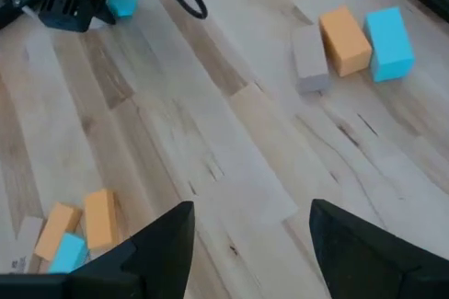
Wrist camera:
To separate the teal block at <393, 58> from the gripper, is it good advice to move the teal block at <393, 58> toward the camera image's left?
no
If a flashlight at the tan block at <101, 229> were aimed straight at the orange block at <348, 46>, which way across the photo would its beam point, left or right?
right
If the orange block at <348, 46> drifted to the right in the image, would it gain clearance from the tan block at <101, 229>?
yes
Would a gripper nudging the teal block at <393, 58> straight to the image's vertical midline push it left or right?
left
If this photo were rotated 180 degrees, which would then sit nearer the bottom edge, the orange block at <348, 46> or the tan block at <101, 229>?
the orange block
